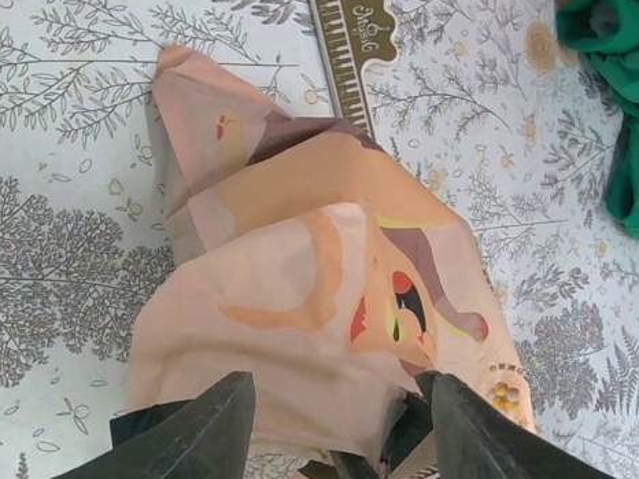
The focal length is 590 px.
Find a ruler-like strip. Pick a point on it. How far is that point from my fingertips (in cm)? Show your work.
Where the fingertips would meet: at (344, 384), depth ≈ 14.9 cm
Ruler-like strip: at (355, 22), depth ≈ 33.9 cm
Forward = object depth - fingertip depth = 33.9 - 14.9 = 19.0 cm
Right of the fingertips ≈ 0.4 cm
Down from the fingertips ≈ -18.5 cm
Straight-line distance = √(forward² + right² + down²) = √(19.0² + 0.4² + (-18.5)²) = 26.5 cm
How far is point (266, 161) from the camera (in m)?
0.26
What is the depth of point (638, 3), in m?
0.44
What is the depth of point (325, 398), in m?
0.18
